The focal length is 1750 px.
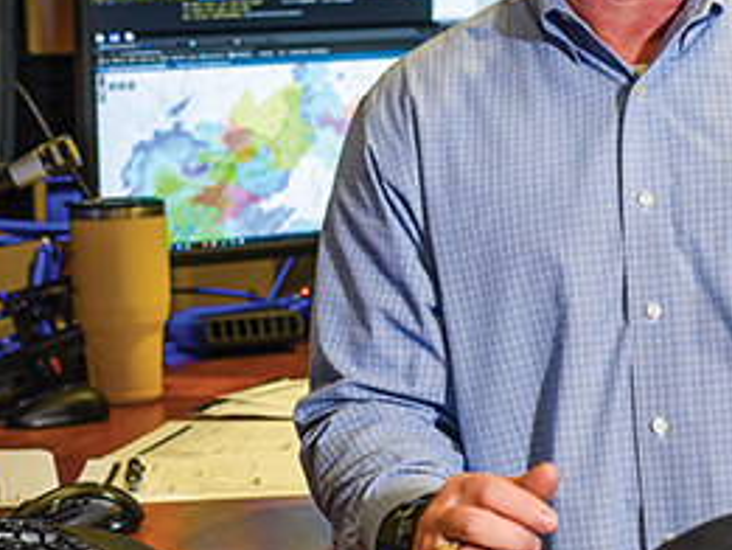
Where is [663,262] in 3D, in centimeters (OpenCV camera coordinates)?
(25, -1, 146)

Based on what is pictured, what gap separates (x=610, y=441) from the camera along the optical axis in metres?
1.47

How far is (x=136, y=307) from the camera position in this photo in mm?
2100

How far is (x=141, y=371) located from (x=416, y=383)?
678 mm

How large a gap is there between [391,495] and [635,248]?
32 cm

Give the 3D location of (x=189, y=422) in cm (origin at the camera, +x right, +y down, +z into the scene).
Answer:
(-20, 16, 199)

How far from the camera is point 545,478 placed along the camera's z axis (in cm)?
114

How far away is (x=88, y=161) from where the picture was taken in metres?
2.31

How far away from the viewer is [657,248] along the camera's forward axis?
1.46m

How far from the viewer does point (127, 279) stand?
82.7 inches

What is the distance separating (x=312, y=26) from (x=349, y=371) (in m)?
1.00

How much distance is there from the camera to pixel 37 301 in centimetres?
226

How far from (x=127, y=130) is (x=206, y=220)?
0.16 metres

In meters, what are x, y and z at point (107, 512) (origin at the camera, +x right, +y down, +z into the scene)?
(-0.21, 0.19, 1.45)

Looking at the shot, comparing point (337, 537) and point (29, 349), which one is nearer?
point (337, 537)

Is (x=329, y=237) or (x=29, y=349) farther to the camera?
(x=29, y=349)

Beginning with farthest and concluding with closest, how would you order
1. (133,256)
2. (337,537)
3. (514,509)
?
(133,256), (337,537), (514,509)

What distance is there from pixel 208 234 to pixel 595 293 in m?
1.01

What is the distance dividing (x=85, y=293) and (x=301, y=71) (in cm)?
49

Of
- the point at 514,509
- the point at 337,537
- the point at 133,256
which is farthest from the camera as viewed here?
the point at 133,256

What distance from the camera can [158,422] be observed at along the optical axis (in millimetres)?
2013

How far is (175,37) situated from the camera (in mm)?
2353
